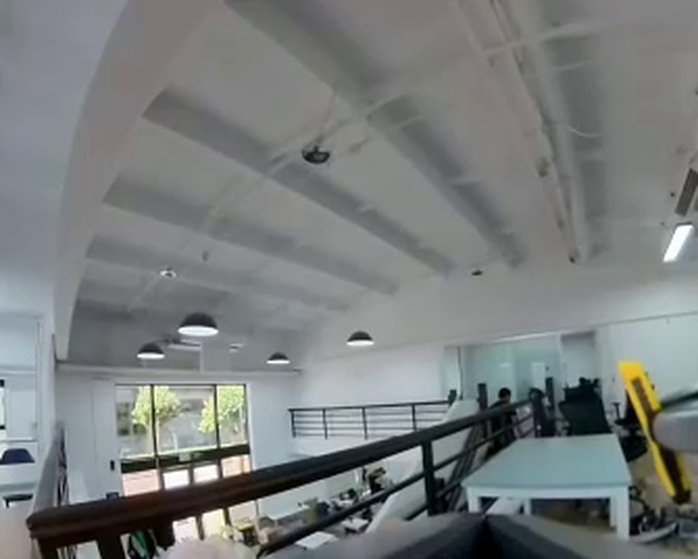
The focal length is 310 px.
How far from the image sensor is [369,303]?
7461mm

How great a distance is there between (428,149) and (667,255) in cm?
365.0

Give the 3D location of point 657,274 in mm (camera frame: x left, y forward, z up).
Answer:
(-5108, 3733, 419)

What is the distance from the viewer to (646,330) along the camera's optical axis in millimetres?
3610

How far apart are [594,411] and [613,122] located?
2828 mm

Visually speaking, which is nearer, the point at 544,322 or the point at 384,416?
the point at 544,322

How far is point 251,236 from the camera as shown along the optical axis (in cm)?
517.5

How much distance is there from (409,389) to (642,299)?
15.941ft

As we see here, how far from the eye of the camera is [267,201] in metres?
4.507

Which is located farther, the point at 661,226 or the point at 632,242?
the point at 632,242

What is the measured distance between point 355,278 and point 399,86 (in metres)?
4.205

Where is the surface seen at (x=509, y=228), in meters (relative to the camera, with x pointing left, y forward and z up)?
(-2.486, 4.690, 0.929)

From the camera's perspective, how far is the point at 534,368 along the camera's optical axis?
4.877 meters

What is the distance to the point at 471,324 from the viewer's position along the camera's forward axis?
225.43 inches

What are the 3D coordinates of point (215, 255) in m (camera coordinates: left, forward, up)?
(2.232, 5.632, 0.440)

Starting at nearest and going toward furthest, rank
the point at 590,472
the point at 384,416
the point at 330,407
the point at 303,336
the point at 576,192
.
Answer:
the point at 590,472 → the point at 576,192 → the point at 384,416 → the point at 330,407 → the point at 303,336

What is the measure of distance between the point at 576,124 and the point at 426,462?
3.169 meters

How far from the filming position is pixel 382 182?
410.6cm

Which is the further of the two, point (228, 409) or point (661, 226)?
point (228, 409)

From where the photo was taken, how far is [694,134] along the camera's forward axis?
183.8 cm

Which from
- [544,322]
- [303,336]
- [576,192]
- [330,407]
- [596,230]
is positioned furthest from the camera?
[303,336]

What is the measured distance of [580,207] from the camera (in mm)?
3370

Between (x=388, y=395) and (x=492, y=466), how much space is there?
508.2 cm
